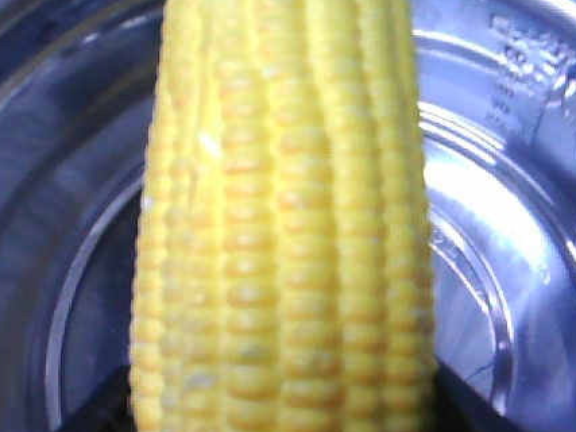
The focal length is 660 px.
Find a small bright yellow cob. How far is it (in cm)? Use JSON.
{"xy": [283, 363], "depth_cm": 8.9}
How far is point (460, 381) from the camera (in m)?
0.102
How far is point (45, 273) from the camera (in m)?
0.220
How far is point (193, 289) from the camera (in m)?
0.093
